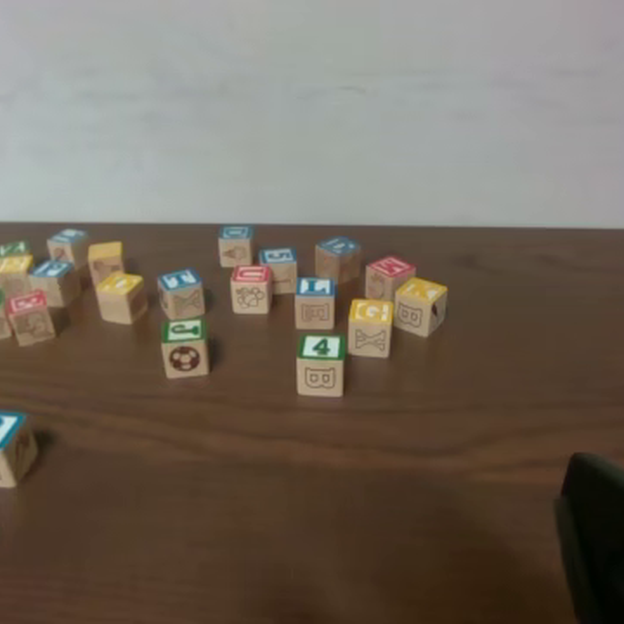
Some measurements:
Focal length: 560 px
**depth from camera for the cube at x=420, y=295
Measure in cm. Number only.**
42.0

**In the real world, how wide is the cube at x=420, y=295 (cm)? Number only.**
4.0

